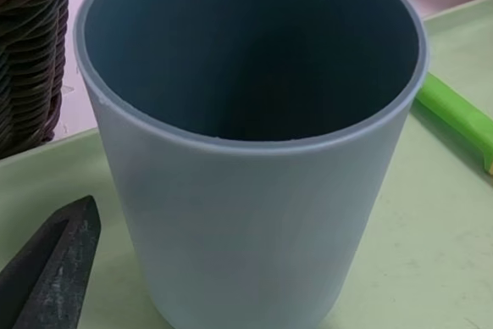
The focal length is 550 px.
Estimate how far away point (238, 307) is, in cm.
14.4
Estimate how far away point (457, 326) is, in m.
0.19
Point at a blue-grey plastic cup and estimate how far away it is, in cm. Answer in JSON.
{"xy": [252, 42], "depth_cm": 14.6}
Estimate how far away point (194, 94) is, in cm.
15.5
